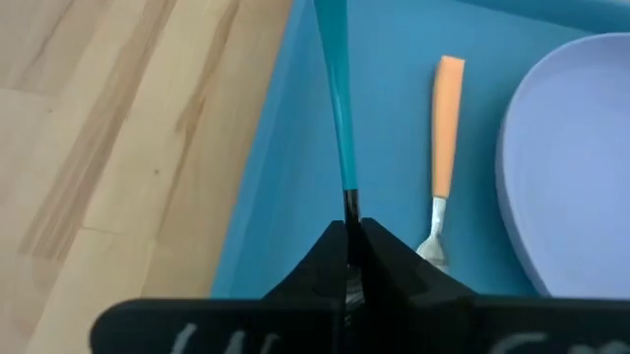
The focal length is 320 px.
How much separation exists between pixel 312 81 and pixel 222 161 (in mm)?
84

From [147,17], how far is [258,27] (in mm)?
80

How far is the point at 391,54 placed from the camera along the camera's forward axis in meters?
0.238

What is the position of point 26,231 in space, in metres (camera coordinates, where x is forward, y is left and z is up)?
(0.175, 0.161, -0.029)

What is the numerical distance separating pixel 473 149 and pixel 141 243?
219mm

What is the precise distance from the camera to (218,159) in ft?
0.656

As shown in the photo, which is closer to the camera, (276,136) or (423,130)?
(276,136)

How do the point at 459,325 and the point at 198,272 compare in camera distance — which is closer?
the point at 459,325

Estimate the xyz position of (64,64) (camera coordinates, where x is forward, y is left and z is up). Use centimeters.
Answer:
(21.1, 16.8, 7.6)

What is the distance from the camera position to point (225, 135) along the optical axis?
0.206m

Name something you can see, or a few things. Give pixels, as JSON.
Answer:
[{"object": "spoon", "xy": [335, 98]}]

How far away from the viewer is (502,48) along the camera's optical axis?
25.1cm

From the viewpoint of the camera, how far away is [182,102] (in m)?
0.210

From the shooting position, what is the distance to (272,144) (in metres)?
0.185

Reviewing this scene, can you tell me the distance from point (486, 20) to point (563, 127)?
106 mm

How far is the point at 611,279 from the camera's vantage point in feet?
0.615

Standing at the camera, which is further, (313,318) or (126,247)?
(126,247)

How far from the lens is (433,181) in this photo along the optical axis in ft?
0.669
